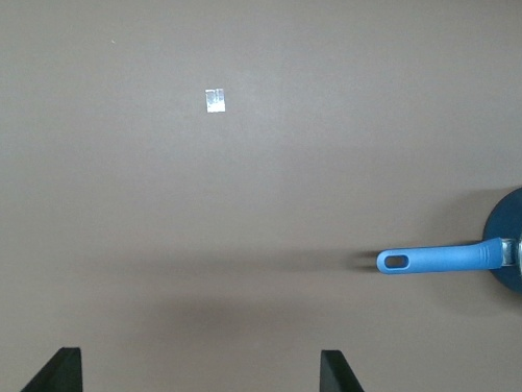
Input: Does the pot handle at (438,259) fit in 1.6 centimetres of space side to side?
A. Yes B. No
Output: B. No
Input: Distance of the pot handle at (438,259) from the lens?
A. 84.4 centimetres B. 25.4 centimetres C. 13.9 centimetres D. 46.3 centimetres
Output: D. 46.3 centimetres
